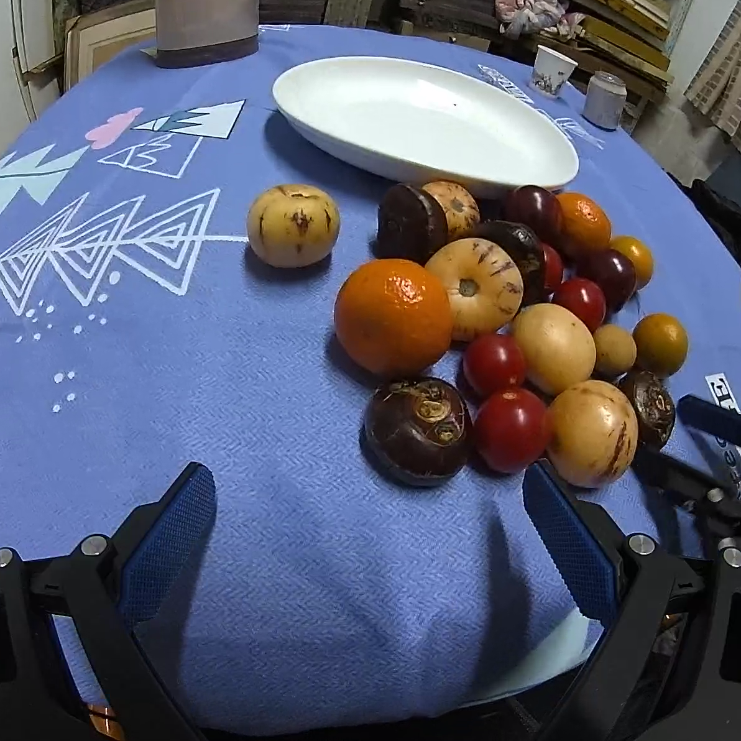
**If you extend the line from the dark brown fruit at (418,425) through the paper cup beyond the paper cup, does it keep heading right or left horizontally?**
right

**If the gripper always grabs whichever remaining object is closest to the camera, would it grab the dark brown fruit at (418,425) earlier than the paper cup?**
yes

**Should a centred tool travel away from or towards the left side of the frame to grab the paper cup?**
away from

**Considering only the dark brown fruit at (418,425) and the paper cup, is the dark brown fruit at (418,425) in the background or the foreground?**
the foreground

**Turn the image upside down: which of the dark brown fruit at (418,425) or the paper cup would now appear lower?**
the paper cup

